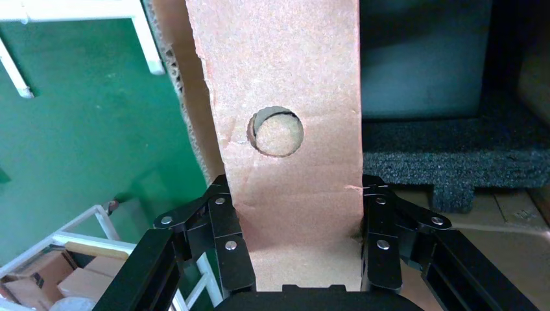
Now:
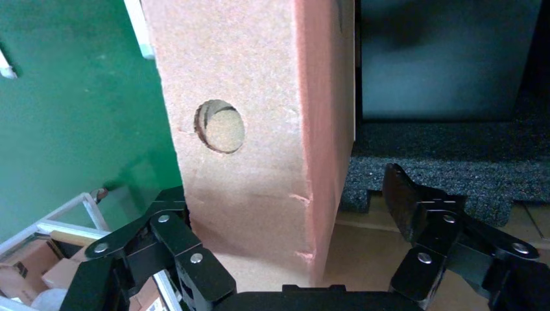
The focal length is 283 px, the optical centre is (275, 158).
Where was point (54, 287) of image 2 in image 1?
[70, 295]
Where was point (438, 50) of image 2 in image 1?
[407, 56]
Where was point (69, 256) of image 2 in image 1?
[82, 266]
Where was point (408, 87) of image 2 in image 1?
[384, 89]
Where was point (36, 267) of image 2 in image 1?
[52, 278]
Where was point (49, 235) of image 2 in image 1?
[64, 246]
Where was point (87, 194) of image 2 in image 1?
[99, 206]
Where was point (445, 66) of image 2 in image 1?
[414, 70]
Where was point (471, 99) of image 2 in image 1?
[440, 98]
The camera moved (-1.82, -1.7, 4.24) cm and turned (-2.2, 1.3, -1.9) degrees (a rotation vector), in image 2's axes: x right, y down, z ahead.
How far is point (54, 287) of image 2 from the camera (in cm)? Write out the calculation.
Same point in image 1: (70, 295)
Lens distortion: small
Without the rotation = (70, 295) rotated by (2.2, -1.3, 1.9) degrees = (59, 277)
Disparity in y = 277 - 287 = -10 px
Pixels from centre = 277 - 158 = 119 px
Depth = (focal length · move down - pixels from centre · move ahead) / disparity = (283 · (-1.7) - 119 · 4.24) / (-10) = (-481.1 - 504.56) / (-10) = -985.66 / (-10) = 98.6 cm
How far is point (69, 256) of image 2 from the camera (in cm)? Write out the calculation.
Same point in image 1: (82, 266)
Lens distortion: small
Without the rotation = (82, 266) rotated by (2.2, -1.3, 1.9) degrees = (72, 249)
Disparity in y = 249 - 256 = -7 px, too small to triangulate
Estimated depth ≈ 122.4 cm
